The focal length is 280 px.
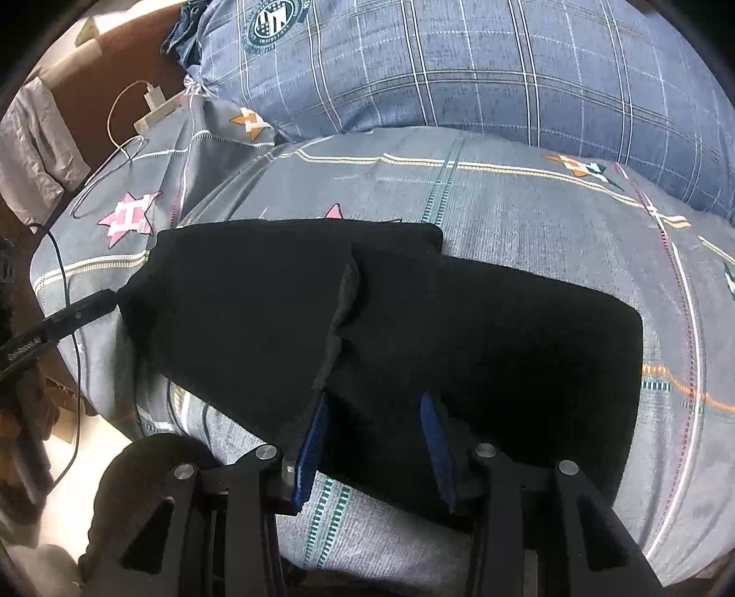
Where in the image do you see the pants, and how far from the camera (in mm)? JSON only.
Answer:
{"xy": [391, 322], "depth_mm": 135}

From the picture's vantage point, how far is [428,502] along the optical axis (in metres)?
0.104

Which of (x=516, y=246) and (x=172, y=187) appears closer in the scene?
(x=516, y=246)

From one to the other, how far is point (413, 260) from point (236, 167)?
1.267ft

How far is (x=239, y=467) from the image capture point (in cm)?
6.8

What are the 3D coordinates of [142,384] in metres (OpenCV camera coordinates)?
(-0.208, 0.055, 0.194)

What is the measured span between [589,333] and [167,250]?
0.339 metres

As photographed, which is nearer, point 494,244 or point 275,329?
point 275,329

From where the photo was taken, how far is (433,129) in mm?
316

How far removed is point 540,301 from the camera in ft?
0.374

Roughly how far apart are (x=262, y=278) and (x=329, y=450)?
0.379 feet

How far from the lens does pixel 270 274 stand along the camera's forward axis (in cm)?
17.3

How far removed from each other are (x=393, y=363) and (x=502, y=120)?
0.394m

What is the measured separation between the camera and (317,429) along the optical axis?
0.315ft

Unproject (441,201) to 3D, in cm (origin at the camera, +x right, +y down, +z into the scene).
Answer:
(5.8, -9.9, 20.8)

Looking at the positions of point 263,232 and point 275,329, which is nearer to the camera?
point 275,329

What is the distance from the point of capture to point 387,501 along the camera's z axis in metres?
0.112

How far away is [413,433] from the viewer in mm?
115
